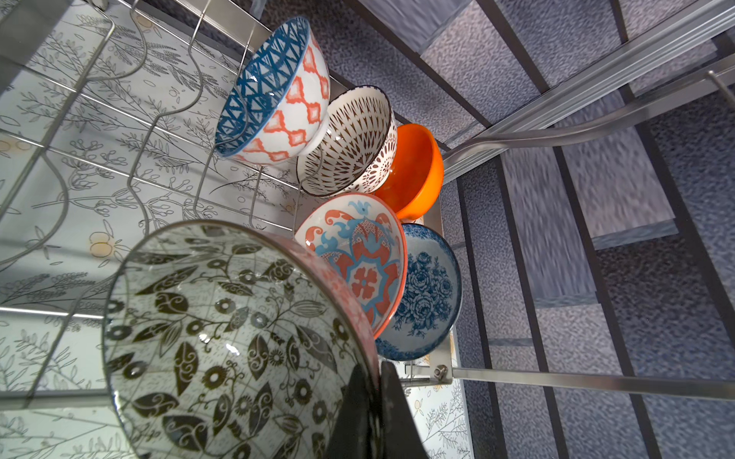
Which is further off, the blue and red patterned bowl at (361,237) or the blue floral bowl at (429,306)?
blue floral bowl

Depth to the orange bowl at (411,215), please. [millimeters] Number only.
266

